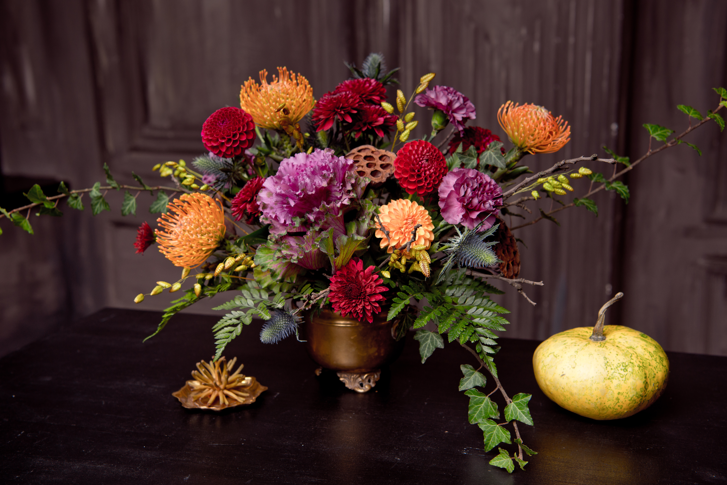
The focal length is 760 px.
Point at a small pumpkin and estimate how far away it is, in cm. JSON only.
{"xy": [601, 369], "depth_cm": 80.0}
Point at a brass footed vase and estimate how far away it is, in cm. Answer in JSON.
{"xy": [352, 346], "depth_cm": 87.3}
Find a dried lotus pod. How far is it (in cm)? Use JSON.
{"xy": [373, 162], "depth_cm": 81.9}
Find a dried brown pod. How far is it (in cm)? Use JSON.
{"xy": [219, 387], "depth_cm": 89.5}
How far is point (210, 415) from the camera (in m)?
0.88
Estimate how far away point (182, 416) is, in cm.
87.1
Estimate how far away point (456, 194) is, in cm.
78.5
